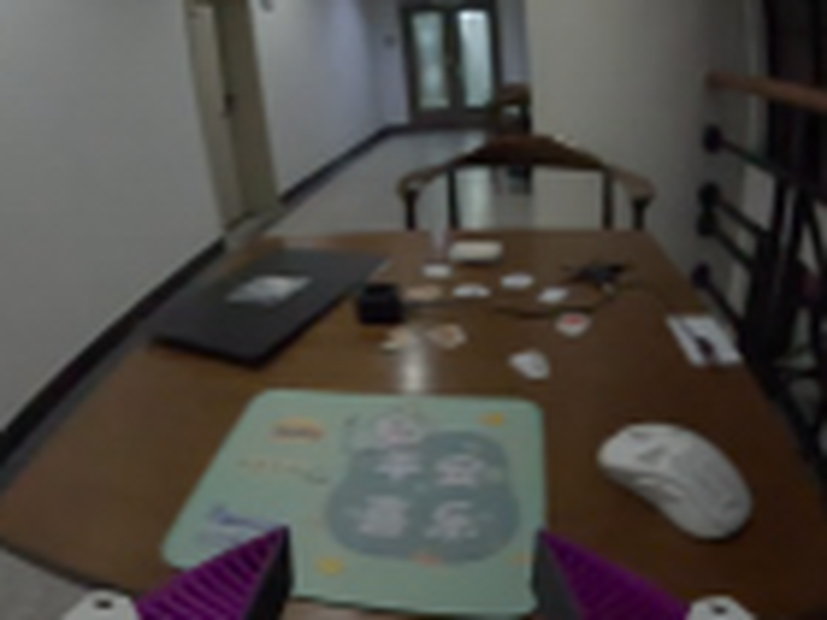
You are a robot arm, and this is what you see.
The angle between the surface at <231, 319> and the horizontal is 1 deg.
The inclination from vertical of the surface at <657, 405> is 90 deg.
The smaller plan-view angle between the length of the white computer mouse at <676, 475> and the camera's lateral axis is 52 deg.
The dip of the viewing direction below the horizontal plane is 27 deg.
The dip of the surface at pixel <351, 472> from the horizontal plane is 1 deg.
